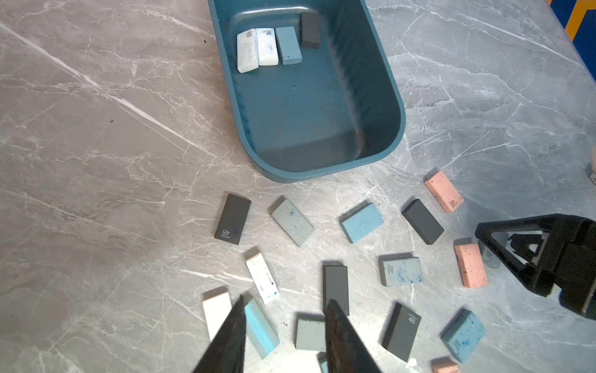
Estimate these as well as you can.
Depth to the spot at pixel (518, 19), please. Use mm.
About 396 millimetres from the camera.
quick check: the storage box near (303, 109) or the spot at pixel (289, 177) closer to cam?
It's the spot at pixel (289, 177).
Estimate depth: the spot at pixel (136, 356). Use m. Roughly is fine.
0.20 metres, roughly.
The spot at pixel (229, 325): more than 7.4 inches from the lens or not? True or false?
False.
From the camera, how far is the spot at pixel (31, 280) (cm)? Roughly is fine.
It's about 19 centimetres away.
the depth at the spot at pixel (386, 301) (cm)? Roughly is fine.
About 25 centimetres from the camera.
